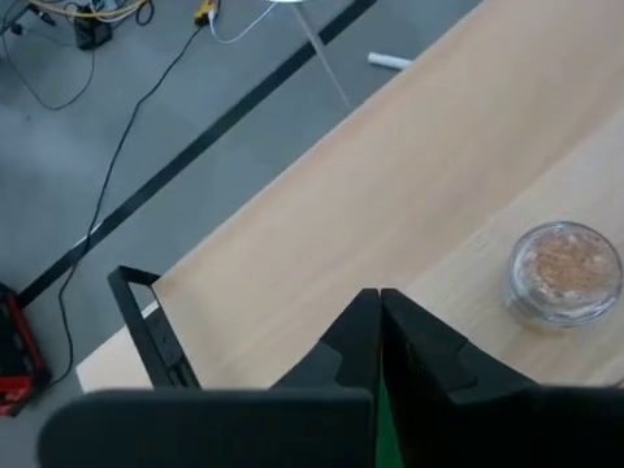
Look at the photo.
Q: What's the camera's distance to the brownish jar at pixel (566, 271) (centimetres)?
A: Looks like 14 centimetres.
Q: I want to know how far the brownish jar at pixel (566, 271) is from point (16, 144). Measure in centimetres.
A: Roughly 247 centimetres in a straight line.
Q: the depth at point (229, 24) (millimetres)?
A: The depth is 1781 millimetres.
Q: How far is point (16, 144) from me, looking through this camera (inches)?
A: It's about 82 inches away.
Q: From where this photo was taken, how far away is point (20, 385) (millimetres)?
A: Approximately 1484 millimetres.
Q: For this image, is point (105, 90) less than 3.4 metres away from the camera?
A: yes
